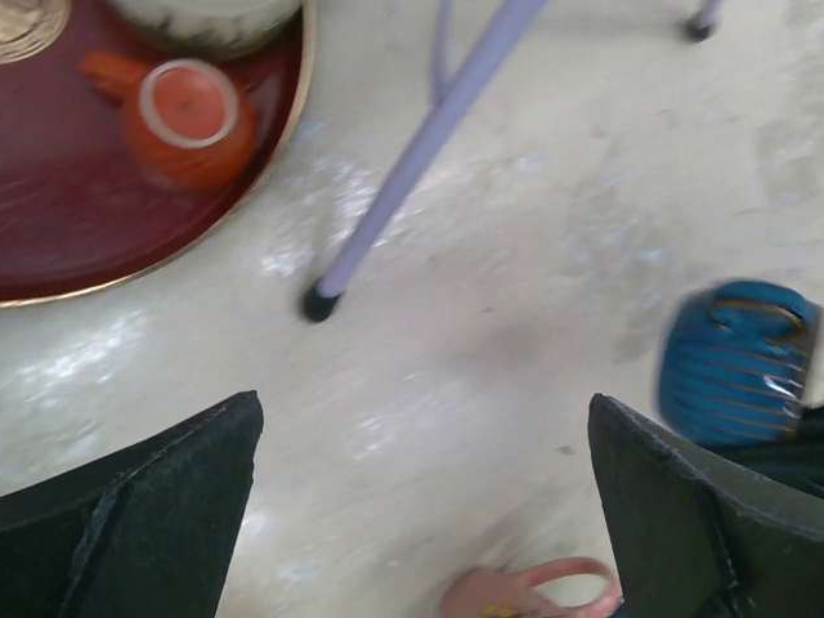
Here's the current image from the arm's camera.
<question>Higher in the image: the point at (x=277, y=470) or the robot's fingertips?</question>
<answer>the robot's fingertips</answer>
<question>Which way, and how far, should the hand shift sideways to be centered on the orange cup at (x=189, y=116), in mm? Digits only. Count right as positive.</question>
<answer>-111</answer>
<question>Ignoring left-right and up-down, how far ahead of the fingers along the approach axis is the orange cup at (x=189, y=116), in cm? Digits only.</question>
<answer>15.1</answer>
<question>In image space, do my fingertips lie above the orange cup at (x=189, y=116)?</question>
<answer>no</answer>
